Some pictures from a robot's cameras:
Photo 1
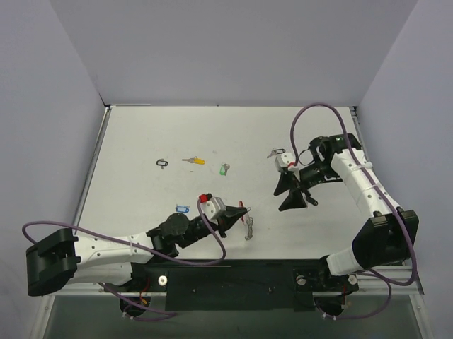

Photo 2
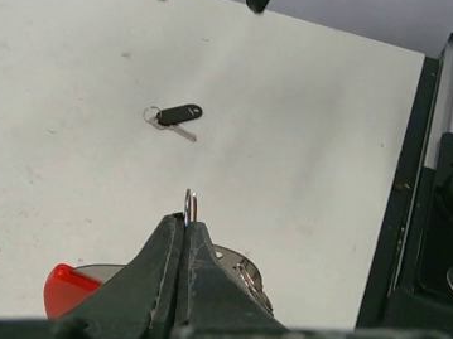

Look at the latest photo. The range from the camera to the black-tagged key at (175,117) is 49 cm.
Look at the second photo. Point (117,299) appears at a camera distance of 9 cm.
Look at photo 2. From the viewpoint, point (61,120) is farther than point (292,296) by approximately 11 cm.
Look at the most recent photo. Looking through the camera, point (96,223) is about 40 cm away.
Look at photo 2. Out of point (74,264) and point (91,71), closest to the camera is point (74,264).
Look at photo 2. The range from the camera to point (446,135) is 51 cm.
